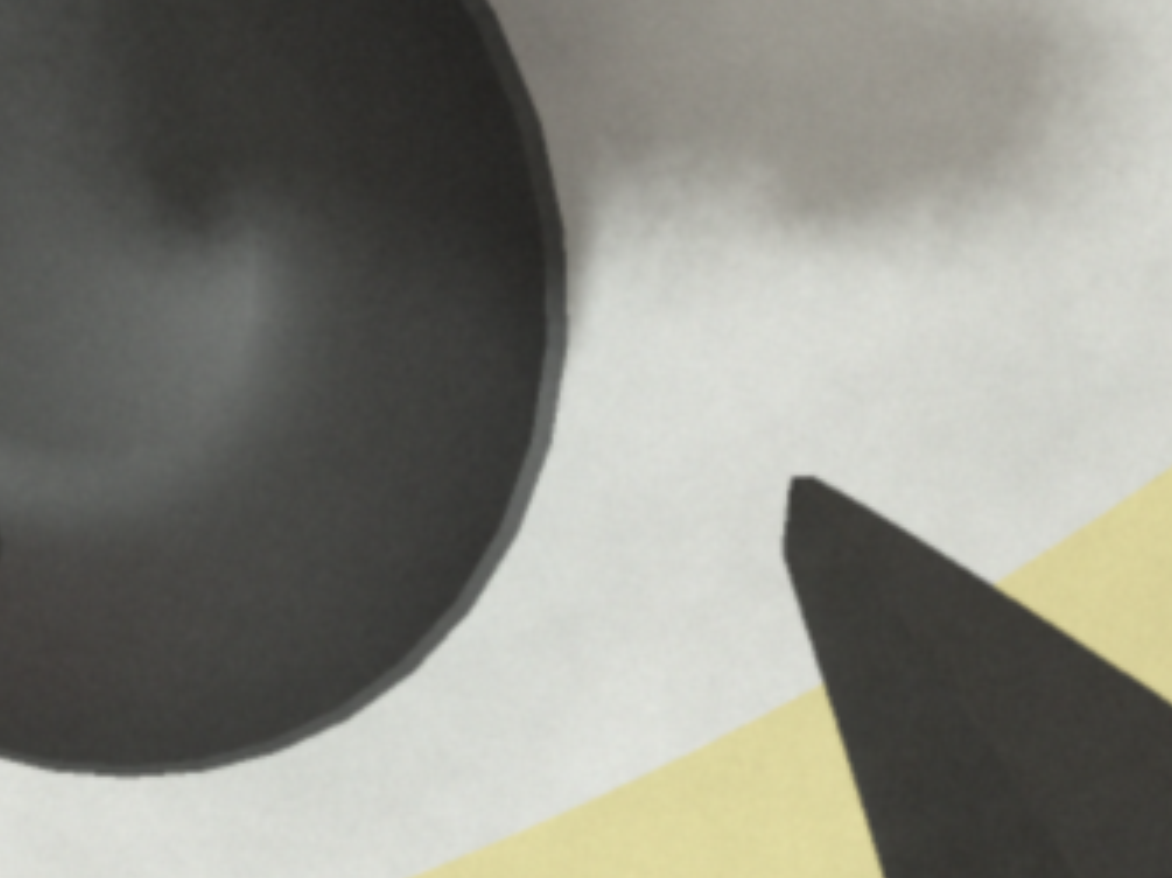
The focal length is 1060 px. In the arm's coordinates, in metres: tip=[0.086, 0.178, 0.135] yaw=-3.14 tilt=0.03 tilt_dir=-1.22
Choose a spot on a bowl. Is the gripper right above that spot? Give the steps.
Bowl: at (85, 229)
Going straight down, the gripper lands at: (419, 337)
Error right in the image ≈ -0.062 m
Error up in the image ≈ 0.017 m
Image right, in the arm's axes = (cos(yaw), sin(yaw)) = (cos(-3.14), sin(-3.14)) = (-1.000, -0.002)
Image up, in the arm's axes = (-sin(yaw), cos(yaw)) = (0.002, -1.000)
Move = error right × image right + error up × image up = -0.062 × (-1.000, -0.002) + 0.017 × (0.002, -1.000) = (0.062, -0.017) m
Goal = tip + move = (0.086, 0.178) + (0.062, -0.017) = (0.148, 0.161) m
Distance to move = √(0.062² + (-0.017)²) = 0.064 m
Lined up (within 0.02 m)? 0.064 ≥ 0.02, so no
